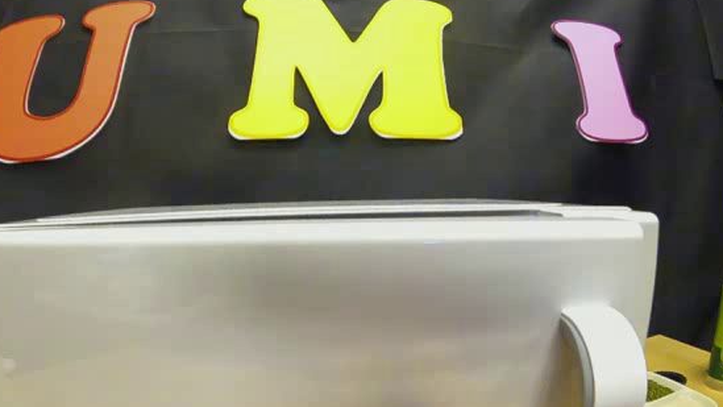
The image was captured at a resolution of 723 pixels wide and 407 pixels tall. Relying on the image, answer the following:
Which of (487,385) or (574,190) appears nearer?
(487,385)

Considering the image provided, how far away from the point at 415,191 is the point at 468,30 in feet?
1.081

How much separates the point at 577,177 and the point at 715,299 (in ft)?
1.675

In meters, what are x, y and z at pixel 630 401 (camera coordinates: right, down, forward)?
(0.087, 0.072, 0.102)

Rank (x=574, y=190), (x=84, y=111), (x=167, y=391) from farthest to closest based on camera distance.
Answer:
(x=574, y=190)
(x=84, y=111)
(x=167, y=391)

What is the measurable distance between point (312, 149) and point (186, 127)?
0.184 meters

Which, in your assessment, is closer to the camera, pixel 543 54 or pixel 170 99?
pixel 170 99

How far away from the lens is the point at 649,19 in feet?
2.323

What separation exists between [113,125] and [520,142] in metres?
0.612

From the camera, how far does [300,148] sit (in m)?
0.575

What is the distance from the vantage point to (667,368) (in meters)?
0.402

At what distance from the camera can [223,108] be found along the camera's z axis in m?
0.558

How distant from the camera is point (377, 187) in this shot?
1.927 ft

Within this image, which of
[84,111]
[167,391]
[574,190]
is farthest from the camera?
[574,190]

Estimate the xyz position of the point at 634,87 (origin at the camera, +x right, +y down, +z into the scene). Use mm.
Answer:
(516, -277, 671)

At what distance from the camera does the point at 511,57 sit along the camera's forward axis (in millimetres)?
643

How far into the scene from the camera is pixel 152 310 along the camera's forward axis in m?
0.122

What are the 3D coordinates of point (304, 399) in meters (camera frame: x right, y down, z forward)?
(-0.021, 0.073, 0.126)

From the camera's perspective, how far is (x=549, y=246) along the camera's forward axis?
133 mm

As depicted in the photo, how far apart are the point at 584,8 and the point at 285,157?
667mm

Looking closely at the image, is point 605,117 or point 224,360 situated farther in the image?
point 605,117

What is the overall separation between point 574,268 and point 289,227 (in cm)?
9.9

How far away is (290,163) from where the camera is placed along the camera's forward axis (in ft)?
1.873
